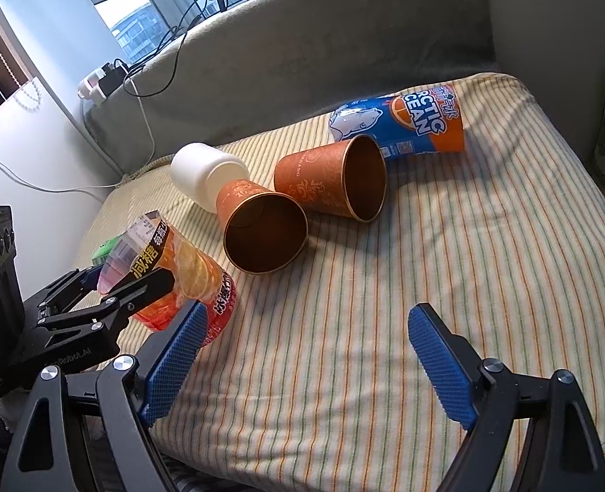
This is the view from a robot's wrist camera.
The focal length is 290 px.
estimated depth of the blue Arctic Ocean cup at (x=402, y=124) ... 0.22 meters
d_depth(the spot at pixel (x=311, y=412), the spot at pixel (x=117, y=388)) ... 0.11 meters
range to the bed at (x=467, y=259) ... 0.18 meters
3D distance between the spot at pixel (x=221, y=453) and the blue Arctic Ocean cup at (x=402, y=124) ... 0.30 meters
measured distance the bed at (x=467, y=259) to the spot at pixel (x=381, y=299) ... 0.07 meters
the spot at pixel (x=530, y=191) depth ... 0.18 meters
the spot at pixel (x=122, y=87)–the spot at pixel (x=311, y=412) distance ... 0.60 meters
